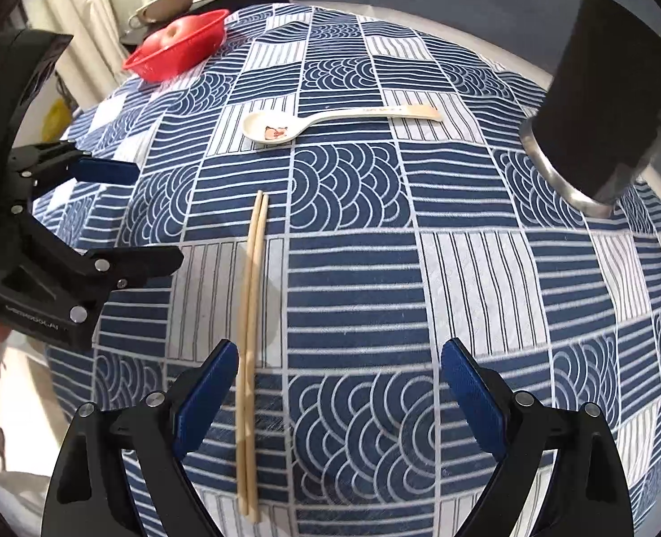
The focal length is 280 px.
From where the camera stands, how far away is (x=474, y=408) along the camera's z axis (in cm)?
7.7

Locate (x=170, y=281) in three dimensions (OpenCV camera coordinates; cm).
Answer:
(-10.2, 0.9, 15.4)

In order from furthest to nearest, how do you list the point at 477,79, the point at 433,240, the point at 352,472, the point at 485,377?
1. the point at 477,79
2. the point at 433,240
3. the point at 352,472
4. the point at 485,377

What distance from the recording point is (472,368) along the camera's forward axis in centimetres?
8.6

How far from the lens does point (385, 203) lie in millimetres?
160

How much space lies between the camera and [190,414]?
6.9 centimetres

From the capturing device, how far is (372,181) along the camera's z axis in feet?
0.549

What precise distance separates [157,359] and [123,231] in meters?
0.113

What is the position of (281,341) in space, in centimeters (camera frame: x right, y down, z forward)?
(-2.5, 3.7, 13.6)

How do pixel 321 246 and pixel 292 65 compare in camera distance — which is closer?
pixel 321 246

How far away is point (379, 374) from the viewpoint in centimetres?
12.5

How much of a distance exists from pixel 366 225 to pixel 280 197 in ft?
0.189

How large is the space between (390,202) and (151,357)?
17.5cm

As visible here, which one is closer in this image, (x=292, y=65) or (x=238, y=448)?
(x=238, y=448)

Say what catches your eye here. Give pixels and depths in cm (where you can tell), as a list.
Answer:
- blue-and-white patterned tablecloth [360, 283]: 14.3 cm
- tall black utensil holder [606, 113]
- white ceramic spoon [273, 128]: 19.1 cm

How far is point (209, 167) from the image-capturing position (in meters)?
0.187

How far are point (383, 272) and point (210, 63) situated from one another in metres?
0.367

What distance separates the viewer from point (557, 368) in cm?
11.1
